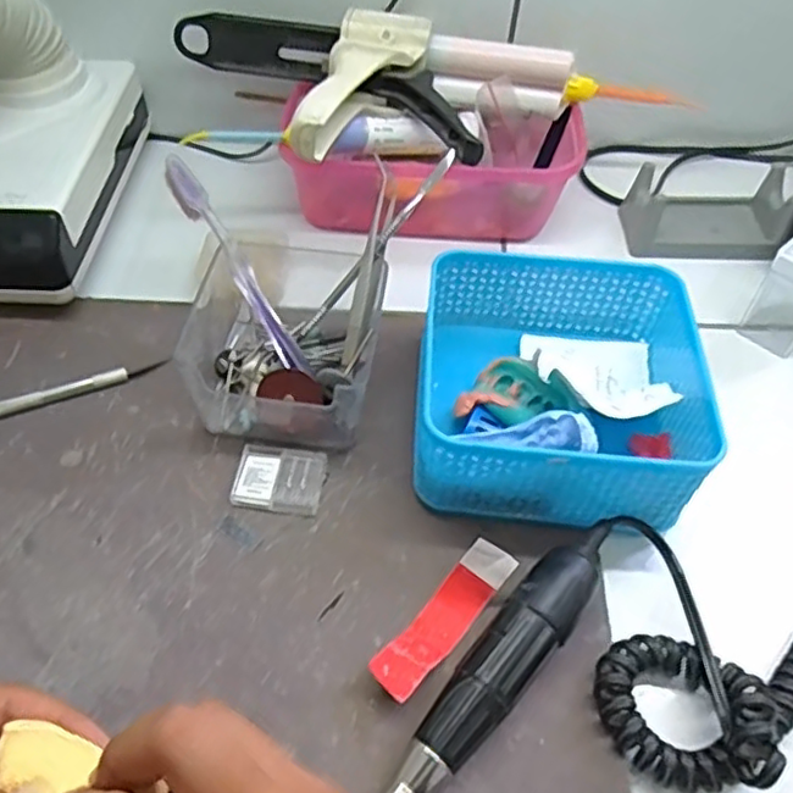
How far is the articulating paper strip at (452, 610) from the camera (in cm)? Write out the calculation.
Edge pixels: (503, 549), (382, 688)
True size ~ 8.0 cm
Size in the image = sqrt((503 - 382)**2 + (688 - 549)**2) = 184 px
Focal length ~ 740 px
Depth = focal length * true size / size in the image = 740 * 8.0 / 184 = 32.2 cm
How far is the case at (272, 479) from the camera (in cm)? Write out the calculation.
Edge pixels: (235, 474), (323, 486)
True size ~ 4.6 cm
Size in the image = sqrt((323 - 235)**2 + (486 - 474)**2) = 89 px
Depth = focal length * true size / size in the image = 740 * 4.6 / 89 = 38.2 cm
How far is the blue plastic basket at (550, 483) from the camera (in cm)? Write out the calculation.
Edge pixels: (414, 412), (720, 412)
True size ~ 15.7 cm
Size in the image = 720 - 414 = 306 px
Depth = focal length * true size / size in the image = 740 * 15.7 / 306 = 38.0 cm
